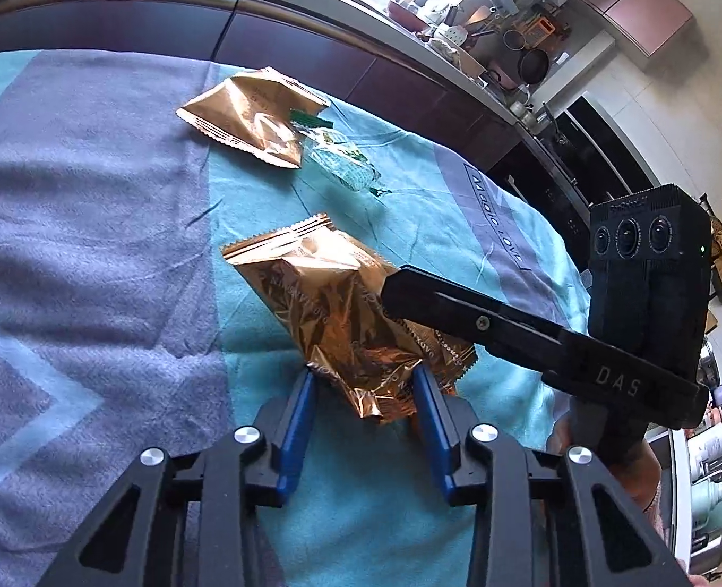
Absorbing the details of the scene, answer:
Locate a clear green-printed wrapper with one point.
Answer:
(343, 164)

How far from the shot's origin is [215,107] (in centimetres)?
16.4

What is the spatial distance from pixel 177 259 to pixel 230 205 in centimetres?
4.6

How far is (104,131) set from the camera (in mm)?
120

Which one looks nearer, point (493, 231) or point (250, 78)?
point (250, 78)

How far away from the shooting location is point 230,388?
0.111 m

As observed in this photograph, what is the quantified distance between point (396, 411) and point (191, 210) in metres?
0.129

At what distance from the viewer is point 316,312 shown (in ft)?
0.388

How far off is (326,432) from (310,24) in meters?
0.577

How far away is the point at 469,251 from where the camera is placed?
288 millimetres

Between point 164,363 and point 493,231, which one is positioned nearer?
point 164,363

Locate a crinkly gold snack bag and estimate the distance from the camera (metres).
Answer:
(346, 316), 0.121 metres

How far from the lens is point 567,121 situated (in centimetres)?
144.0

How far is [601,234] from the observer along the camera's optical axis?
0.507ft

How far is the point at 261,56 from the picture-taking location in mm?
414

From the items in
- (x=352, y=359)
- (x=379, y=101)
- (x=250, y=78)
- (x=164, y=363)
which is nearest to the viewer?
(x=164, y=363)

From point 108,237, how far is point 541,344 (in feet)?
0.562

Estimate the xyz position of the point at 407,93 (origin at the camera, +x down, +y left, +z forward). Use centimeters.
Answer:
(-51.7, -12.0, 72.4)

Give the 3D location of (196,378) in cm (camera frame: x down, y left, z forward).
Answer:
(3.0, 5.9, 10.3)
